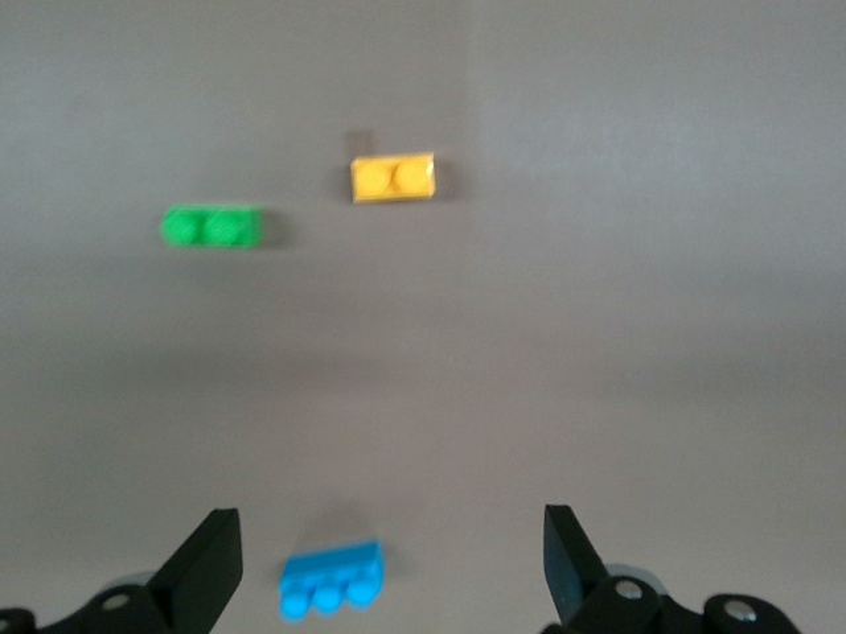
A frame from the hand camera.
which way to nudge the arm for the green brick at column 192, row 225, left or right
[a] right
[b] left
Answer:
[b] left
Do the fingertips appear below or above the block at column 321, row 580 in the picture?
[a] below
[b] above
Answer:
[b] above
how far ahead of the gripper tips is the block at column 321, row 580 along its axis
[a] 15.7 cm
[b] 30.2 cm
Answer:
[b] 30.2 cm
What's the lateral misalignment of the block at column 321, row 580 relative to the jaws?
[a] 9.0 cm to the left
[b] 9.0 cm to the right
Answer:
[a] 9.0 cm to the left
